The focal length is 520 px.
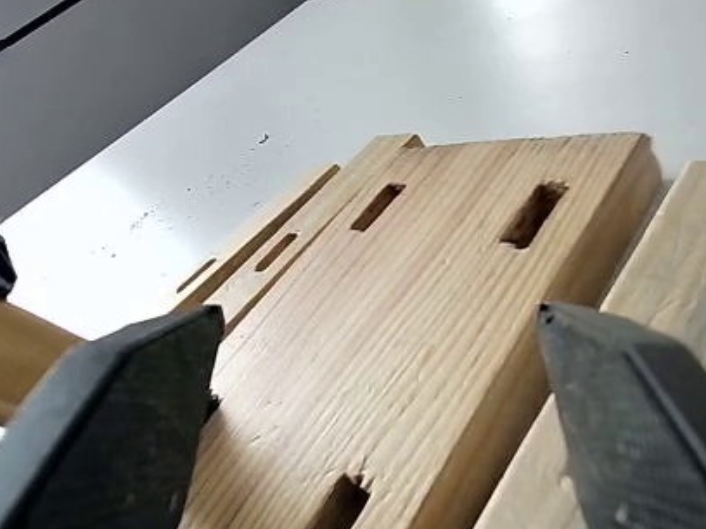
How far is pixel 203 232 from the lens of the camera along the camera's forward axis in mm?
408

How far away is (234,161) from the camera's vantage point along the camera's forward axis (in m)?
0.501

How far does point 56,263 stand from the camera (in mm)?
536

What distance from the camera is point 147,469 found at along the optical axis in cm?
8.1

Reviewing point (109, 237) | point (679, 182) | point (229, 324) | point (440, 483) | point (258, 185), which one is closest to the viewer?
point (440, 483)

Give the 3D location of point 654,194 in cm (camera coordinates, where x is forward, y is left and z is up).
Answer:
(19.9, -11.8, 2.8)

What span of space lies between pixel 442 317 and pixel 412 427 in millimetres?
42

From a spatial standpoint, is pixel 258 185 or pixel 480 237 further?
pixel 258 185

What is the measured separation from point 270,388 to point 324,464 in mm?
47

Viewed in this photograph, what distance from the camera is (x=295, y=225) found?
0.288 m

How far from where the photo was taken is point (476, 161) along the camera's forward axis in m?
0.239

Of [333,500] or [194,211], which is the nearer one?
[333,500]

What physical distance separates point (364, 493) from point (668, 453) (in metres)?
0.102

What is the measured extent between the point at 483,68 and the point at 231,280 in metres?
0.235

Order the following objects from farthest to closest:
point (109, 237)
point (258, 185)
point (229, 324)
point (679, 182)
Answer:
point (109, 237) → point (258, 185) → point (229, 324) → point (679, 182)

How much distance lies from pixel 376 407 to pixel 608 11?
317mm

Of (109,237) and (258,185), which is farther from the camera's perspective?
(109,237)

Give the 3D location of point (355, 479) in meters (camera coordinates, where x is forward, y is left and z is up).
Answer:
(0.148, -0.001, -0.062)

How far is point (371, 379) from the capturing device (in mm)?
173

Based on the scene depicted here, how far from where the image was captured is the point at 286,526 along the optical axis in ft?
0.481

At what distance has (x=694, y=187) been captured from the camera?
0.166 m

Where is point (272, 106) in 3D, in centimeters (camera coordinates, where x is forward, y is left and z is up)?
(57.4, 8.4, 16.8)

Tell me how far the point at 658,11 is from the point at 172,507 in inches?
14.09
